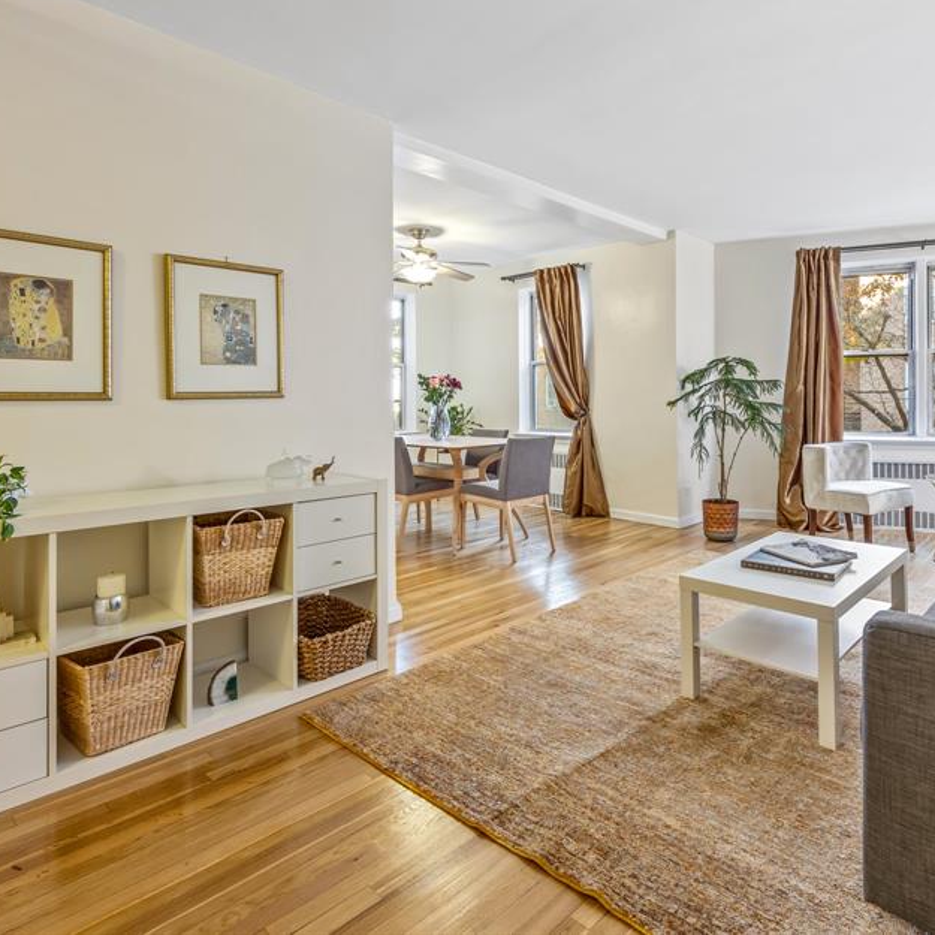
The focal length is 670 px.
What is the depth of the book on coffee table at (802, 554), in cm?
267.1
